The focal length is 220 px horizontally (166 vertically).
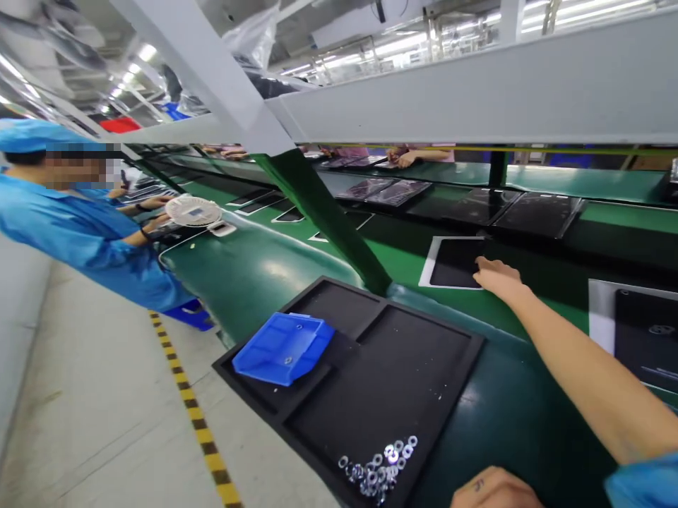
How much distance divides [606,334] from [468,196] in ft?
2.105

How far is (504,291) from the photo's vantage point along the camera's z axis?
12.38 inches

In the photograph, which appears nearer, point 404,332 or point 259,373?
point 404,332

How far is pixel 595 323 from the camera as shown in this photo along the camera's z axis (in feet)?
0.861

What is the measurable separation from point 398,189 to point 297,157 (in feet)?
2.330

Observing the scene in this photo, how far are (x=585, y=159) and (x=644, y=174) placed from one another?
1.568 ft

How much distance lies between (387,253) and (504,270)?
1.133 feet

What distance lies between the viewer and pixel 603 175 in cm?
121.4

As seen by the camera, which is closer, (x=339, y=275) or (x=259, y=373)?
(x=259, y=373)

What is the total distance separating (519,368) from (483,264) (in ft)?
0.816

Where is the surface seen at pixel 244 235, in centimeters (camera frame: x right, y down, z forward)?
(-35.0, -10.1, 109.8)

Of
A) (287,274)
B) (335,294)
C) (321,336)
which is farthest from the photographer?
(287,274)

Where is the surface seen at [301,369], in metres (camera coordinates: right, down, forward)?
(-0.059, 0.264, 0.436)

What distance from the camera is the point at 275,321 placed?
53.5cm

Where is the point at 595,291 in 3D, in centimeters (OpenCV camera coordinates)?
(49.6, 10.4, 29.5)

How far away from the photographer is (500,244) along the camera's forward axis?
1.555 ft

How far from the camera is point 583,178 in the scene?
53.09 inches

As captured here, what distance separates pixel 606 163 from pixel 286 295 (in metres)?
2.601

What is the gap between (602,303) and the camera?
0.901 feet

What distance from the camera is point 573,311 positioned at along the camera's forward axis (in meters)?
0.295

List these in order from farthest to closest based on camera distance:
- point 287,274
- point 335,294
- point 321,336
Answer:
1. point 287,274
2. point 335,294
3. point 321,336

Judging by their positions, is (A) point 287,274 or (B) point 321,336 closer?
(B) point 321,336

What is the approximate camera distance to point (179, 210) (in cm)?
115.3
